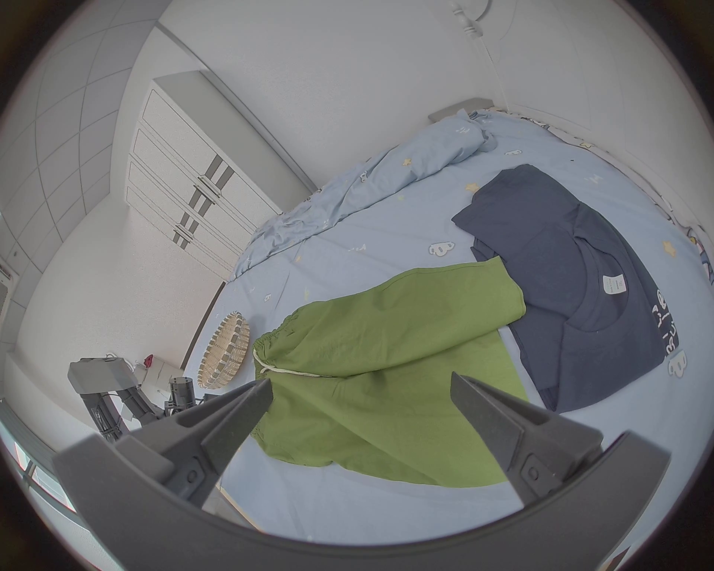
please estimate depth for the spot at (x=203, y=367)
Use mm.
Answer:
548
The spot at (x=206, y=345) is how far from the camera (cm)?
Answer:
82.7
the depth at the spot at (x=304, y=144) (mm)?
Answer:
1358
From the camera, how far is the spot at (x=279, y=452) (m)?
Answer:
0.262
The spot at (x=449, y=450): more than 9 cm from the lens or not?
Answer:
yes
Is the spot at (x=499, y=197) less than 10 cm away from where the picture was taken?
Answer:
no
